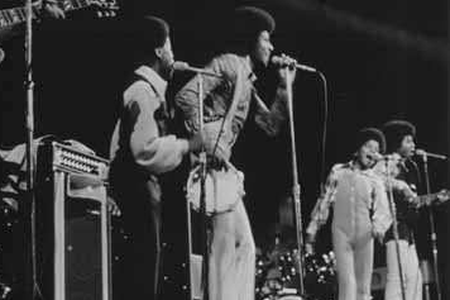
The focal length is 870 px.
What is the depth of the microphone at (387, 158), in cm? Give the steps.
Edges: (375, 158), (401, 157)
True size across the view ≈ 13.3 cm
Size in pixels = √((401 − 375)² + (158 − 157)²) = 26 px
Distance from the camera = focal length × true size / size in pixels = 870 × 13.3 / 26 = 445.0 cm
